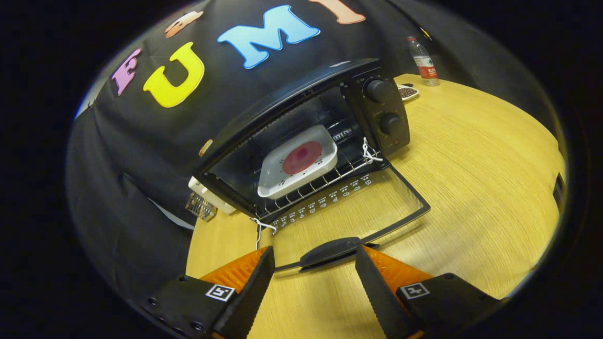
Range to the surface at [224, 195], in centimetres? Depth: 25.6 cm.
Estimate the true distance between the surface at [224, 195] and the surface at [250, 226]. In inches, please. It's about 4.3 in.
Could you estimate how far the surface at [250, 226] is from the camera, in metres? 0.319 m, roughly.
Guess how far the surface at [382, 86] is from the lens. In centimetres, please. Maybe 17.5 cm.
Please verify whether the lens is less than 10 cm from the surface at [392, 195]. no
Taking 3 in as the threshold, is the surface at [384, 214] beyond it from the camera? yes
